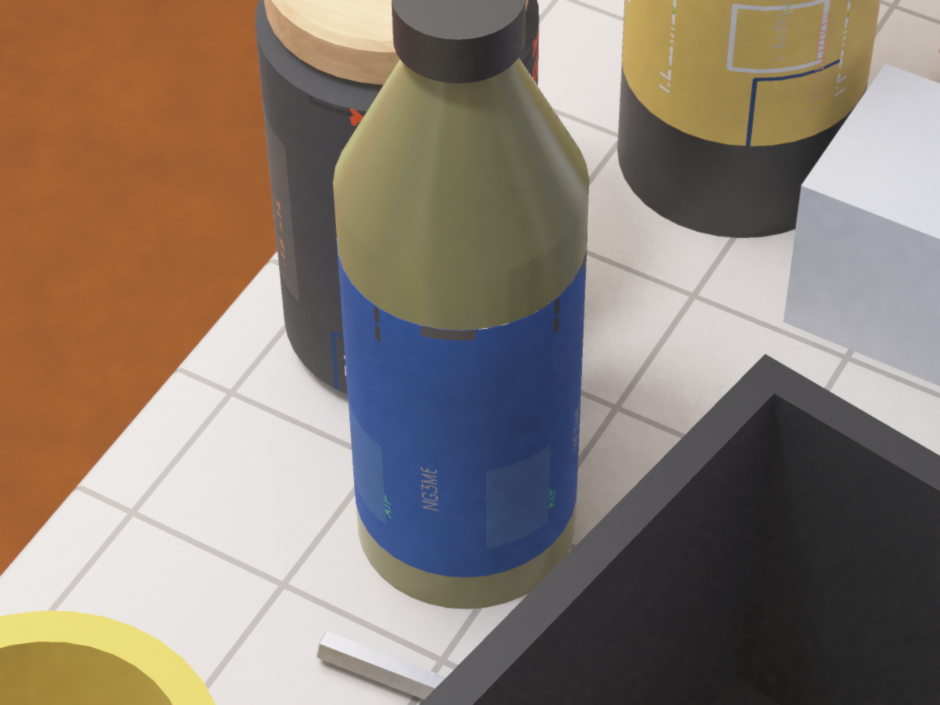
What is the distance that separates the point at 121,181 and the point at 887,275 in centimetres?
138.4

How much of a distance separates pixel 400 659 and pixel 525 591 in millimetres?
40

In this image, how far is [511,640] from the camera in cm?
52.0

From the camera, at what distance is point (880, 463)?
0.55m

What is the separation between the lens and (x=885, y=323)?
0.72m

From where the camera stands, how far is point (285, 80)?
63.3 centimetres

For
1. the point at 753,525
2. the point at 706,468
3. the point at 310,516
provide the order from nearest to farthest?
the point at 706,468
the point at 753,525
the point at 310,516

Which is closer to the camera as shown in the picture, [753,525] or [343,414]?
[753,525]

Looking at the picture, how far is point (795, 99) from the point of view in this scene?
0.72m

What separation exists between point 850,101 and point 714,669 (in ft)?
0.64

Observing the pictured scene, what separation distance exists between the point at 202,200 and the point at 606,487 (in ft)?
4.40

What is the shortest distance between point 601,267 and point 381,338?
0.17 m

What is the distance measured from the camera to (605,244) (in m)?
0.76

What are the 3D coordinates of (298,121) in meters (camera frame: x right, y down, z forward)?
(-0.045, -0.060, 0.640)

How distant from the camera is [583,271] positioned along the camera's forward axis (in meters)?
0.60

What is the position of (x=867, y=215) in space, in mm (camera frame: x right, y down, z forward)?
(112, -39, 690)

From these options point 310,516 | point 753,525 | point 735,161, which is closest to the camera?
point 753,525

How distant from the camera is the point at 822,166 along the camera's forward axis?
70.1 cm

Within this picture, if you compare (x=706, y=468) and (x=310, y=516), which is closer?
(x=706, y=468)

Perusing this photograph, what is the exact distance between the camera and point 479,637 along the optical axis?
2.186ft

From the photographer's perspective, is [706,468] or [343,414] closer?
[706,468]

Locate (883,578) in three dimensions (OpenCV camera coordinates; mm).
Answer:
(98, 53, 580)

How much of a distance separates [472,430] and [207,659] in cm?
10.7
